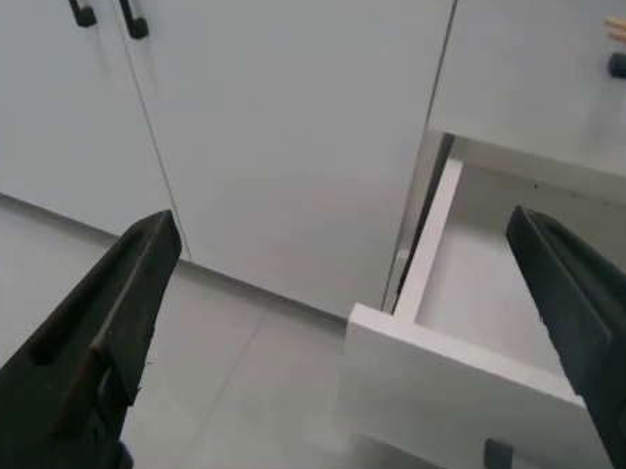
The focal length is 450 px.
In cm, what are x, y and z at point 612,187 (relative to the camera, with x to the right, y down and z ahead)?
(40.5, -6.4, 61.7)

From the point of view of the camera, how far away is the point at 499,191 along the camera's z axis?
2.117ft

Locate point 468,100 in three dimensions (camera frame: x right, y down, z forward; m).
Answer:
(0.146, -0.128, 0.434)

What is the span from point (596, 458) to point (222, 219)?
0.553 metres

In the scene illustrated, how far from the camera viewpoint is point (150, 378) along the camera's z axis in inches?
31.36

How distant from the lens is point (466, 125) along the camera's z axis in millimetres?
451

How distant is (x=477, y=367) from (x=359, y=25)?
1.029 feet

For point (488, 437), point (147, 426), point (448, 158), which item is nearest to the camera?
point (488, 437)

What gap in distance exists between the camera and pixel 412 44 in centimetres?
41.6

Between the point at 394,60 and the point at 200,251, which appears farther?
the point at 200,251

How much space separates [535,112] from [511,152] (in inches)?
9.20

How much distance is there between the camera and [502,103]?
16.67 inches

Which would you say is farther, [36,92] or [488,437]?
[36,92]

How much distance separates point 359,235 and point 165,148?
0.300 m

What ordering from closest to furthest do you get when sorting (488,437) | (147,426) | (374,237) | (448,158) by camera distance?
(488,437), (448,158), (374,237), (147,426)

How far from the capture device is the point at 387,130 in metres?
0.489

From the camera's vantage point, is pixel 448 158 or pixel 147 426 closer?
pixel 448 158

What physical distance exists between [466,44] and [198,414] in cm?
67.8

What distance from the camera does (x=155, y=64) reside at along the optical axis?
54.3 centimetres

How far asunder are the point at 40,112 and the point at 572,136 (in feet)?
2.372

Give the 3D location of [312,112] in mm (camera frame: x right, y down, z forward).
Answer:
(-4, -136, 508)

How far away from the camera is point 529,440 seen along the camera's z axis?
1.138ft

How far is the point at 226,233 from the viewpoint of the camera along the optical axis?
0.728m
